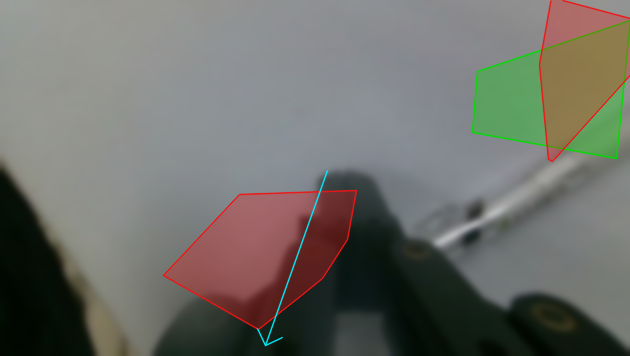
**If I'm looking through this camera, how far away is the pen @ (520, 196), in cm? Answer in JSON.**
{"estimate_cm": 10.4}

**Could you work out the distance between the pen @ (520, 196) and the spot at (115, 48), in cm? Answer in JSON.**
{"estimate_cm": 18.1}

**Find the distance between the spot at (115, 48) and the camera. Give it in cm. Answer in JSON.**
{"estimate_cm": 15.1}

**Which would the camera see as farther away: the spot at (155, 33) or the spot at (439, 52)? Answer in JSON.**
{"estimate": "spot at (155, 33)"}

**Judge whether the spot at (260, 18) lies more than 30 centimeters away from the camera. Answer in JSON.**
{"estimate": false}

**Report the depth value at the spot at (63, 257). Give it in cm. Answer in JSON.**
{"estimate_cm": 13.0}

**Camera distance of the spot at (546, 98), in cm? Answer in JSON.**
{"estimate_cm": 11.1}

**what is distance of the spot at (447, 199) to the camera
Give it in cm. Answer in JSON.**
{"estimate_cm": 10.9}

